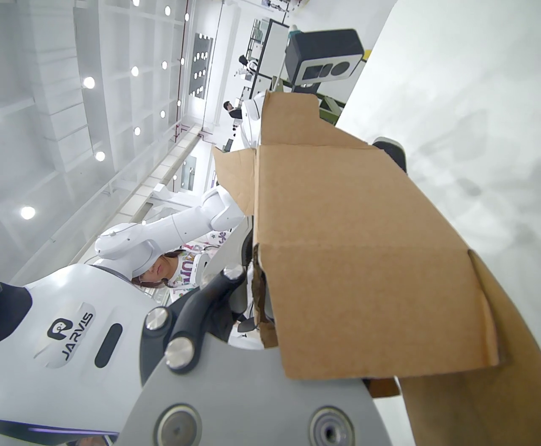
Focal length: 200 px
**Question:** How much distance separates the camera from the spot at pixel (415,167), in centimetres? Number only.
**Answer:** 28.3

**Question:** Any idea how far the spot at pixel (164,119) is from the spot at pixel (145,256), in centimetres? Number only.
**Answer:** 690.4

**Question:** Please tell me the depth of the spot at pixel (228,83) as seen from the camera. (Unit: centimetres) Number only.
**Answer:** 576.9

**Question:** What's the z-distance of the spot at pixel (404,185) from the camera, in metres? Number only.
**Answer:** 0.096

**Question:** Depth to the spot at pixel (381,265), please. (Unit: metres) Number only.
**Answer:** 0.066

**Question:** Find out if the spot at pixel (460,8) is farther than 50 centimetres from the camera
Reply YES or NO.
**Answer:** NO

